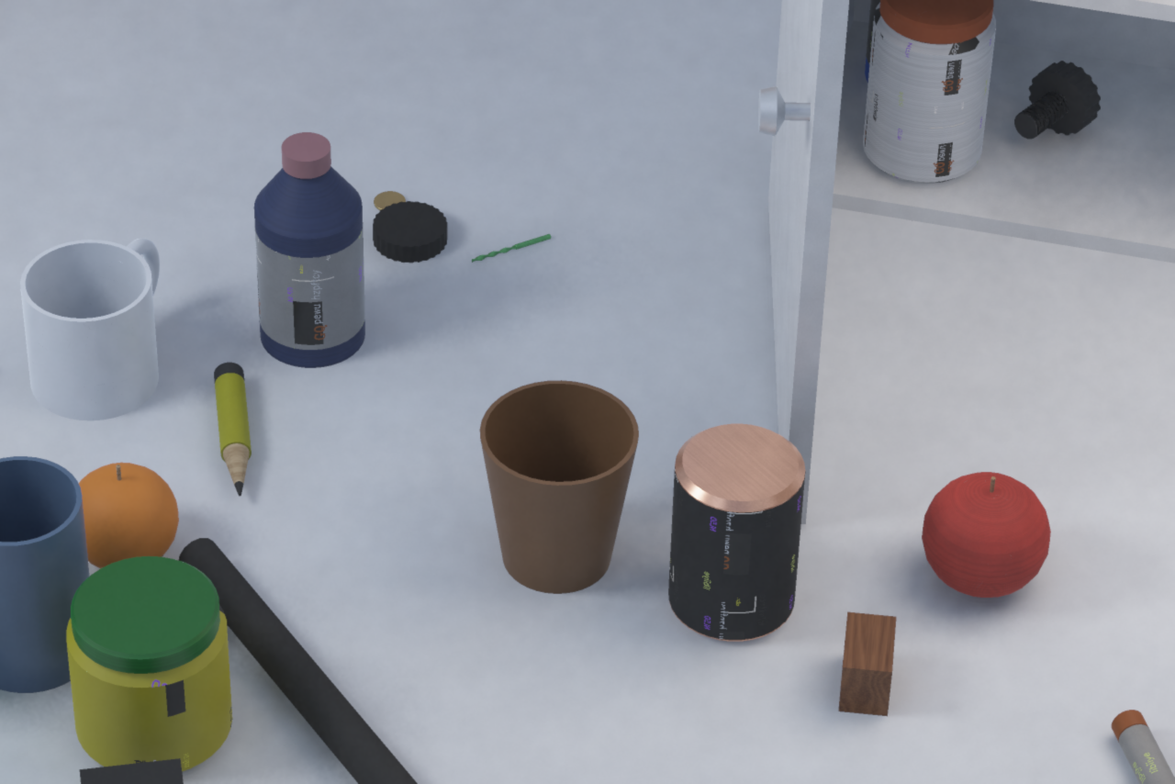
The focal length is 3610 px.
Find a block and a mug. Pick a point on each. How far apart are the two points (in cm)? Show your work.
Block: pixel (867, 664), depth ≈ 203.1 cm
Mug: pixel (92, 327), depth ≈ 218.0 cm
Offset across the image ≈ 49.5 cm
Depth offset = 218.0 − 203.1 = 14.9 cm
Straight-line distance = √(offset across the image² + depth offset²) = √(49.5² + 14.9²) = 51.7 cm
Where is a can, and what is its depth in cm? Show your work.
Pixel: (735, 532)
Opposite edges: (731, 641), (742, 425)
Span in the image = √((742 − 731)² + (641 − 425)²) = 216 px
Actual span ≈ 12.6 cm
Depth = focal length × actual span / span in the image = 3610 × 12.6 / 216 = 210.6 cm
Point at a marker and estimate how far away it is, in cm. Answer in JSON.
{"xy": [232, 420], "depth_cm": 220.2}
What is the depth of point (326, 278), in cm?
222.6
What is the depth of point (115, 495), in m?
2.090
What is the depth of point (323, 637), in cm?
208.8
